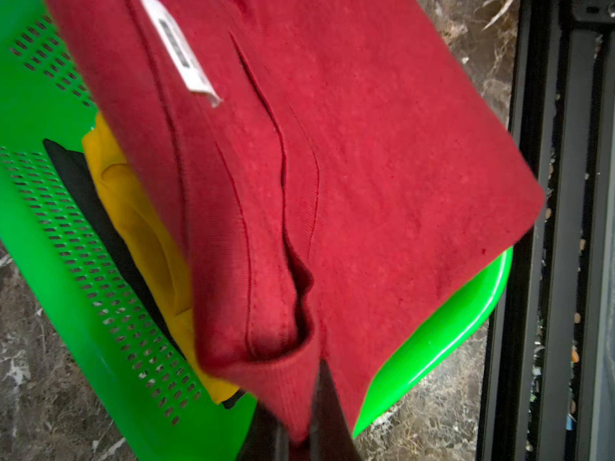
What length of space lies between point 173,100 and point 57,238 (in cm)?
20.0

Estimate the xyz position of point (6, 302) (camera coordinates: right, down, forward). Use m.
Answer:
(-0.336, 0.075, 0.279)

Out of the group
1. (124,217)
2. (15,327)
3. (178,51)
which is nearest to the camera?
(178,51)

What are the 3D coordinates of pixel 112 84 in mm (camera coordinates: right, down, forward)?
(-59, -41, 76)

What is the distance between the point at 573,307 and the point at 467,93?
0.700ft

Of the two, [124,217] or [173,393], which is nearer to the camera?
[173,393]

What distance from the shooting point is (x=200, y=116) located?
81 millimetres

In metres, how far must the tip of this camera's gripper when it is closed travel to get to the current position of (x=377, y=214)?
0.085

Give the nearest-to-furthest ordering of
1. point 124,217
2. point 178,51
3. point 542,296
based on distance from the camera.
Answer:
point 178,51 → point 124,217 → point 542,296

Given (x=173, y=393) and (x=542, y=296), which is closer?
(x=173, y=393)

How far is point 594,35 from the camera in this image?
0.246 meters

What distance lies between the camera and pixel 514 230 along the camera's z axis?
0.159 m

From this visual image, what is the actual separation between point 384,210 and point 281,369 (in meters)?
0.103

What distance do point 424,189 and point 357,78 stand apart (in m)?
0.072

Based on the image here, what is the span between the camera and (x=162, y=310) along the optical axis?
19.8cm

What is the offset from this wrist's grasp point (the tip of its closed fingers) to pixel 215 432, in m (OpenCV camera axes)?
(-0.062, 0.084, 0.085)

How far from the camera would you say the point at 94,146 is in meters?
0.213

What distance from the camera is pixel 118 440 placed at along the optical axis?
0.263 m

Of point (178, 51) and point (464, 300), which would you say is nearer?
point (178, 51)

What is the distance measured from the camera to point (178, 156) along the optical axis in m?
0.079

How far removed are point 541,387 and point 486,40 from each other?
0.307 metres

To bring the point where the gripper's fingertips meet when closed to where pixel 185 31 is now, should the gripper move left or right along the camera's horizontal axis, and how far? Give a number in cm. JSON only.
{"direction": "left", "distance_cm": 4.3}

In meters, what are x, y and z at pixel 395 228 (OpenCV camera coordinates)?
(0.049, -0.001, 0.147)

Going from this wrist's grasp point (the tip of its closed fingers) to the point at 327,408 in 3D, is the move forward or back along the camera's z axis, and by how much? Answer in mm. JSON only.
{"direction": "back", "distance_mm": 26}

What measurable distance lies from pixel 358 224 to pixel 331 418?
89 millimetres

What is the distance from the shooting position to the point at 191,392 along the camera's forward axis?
19.3 cm

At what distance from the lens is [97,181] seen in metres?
0.209
